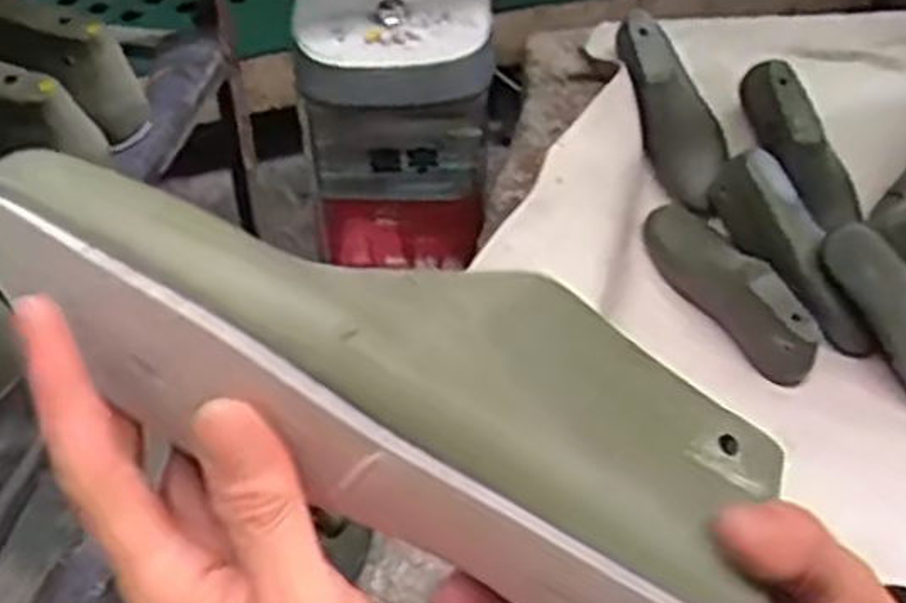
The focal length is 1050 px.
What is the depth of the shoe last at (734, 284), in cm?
117.9
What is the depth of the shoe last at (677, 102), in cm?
127.1
